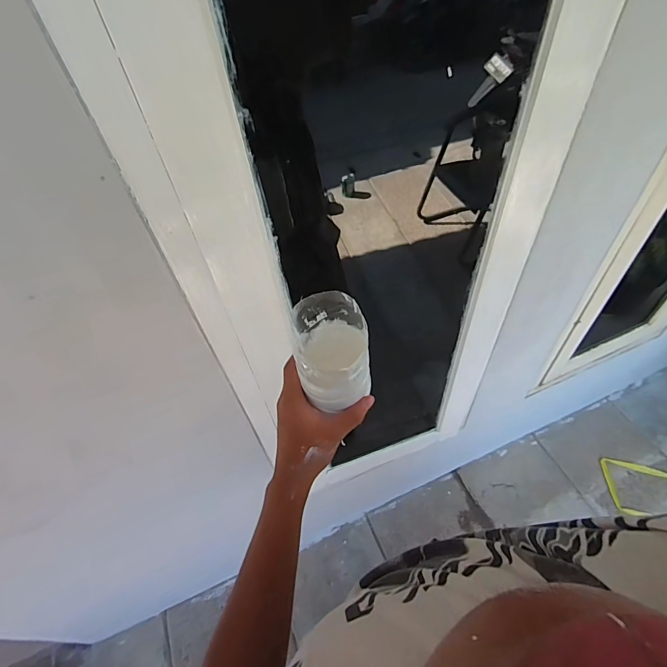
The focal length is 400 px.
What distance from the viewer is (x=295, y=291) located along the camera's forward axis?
3.329ft

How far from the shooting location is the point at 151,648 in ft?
4.57

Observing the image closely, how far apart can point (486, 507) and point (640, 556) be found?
5.334 ft

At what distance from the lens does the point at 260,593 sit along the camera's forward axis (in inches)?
17.36

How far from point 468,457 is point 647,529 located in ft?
5.40

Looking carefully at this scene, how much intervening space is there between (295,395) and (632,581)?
33.1 cm

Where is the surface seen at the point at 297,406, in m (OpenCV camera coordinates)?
(-0.040, 0.083, 0.456)

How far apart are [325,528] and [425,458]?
0.50 metres

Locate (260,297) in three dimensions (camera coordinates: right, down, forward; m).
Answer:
(-0.106, -0.053, 0.592)

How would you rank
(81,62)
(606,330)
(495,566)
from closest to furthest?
(495,566), (81,62), (606,330)

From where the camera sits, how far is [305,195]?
3.154 feet

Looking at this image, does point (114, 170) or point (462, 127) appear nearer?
point (114, 170)

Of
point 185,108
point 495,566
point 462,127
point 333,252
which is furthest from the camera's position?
point 462,127

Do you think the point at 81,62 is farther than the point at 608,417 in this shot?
No

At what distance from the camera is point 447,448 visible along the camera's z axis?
1.73 m

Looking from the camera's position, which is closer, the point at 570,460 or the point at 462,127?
the point at 570,460

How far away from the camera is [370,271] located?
7.722ft

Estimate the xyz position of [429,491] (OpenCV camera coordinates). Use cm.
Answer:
(39.6, 64.9, 165.8)

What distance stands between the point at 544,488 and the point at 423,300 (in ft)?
3.88

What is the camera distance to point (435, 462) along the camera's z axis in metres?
1.71

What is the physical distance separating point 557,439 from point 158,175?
1.86 meters

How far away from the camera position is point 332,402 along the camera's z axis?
455mm

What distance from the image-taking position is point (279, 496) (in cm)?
45.7
